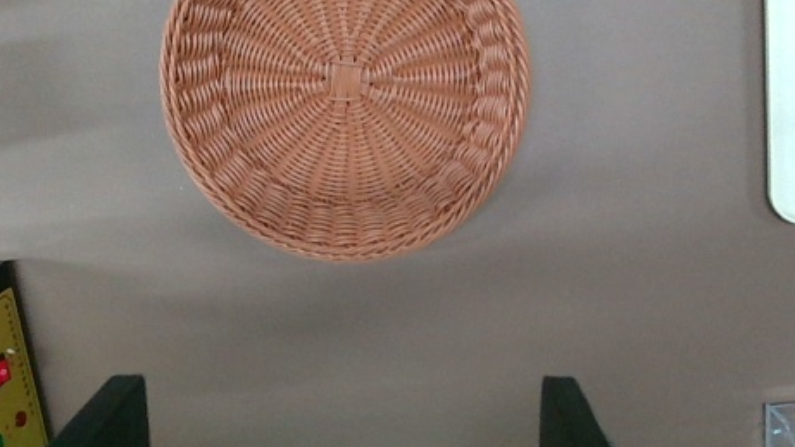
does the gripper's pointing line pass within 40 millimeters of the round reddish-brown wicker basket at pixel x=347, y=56 No
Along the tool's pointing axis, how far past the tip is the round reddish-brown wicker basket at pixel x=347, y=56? Around 42.2 centimeters forward.
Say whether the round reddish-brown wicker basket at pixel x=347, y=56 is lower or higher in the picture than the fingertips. The round reddish-brown wicker basket at pixel x=347, y=56 is higher in the picture.
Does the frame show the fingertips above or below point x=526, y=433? The fingertips appear above point x=526, y=433 in the frame.
